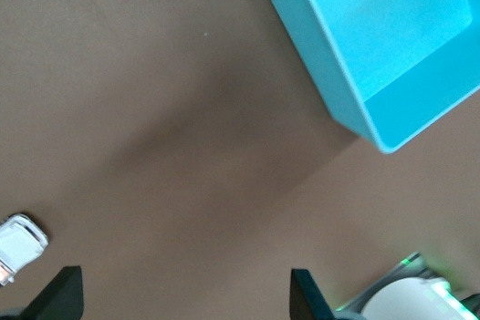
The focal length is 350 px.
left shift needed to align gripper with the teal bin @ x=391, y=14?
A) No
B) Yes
A
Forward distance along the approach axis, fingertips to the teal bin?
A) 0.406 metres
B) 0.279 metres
B
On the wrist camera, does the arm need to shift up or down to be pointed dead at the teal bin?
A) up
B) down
A
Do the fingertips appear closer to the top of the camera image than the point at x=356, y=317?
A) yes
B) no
A
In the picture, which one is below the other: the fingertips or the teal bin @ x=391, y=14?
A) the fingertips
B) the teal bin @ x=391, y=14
A
